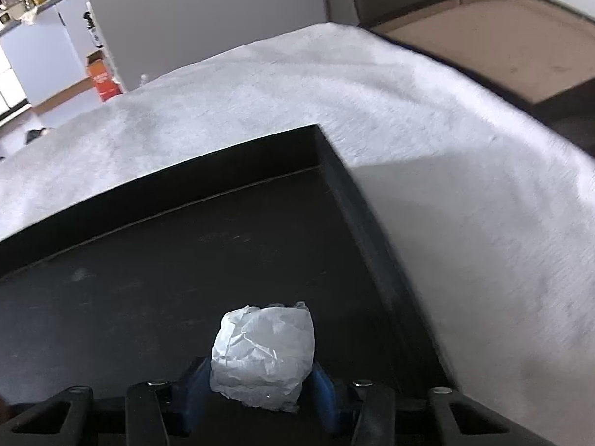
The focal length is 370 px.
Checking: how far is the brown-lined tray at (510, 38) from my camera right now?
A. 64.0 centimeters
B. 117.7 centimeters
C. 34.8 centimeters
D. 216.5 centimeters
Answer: C
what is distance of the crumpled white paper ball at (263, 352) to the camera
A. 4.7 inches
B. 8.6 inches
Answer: A
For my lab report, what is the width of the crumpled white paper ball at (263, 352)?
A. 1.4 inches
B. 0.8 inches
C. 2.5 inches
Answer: A
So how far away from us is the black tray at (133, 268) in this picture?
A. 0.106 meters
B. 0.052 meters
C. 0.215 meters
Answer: C
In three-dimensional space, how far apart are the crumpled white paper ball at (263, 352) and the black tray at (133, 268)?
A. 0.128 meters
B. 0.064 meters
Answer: A
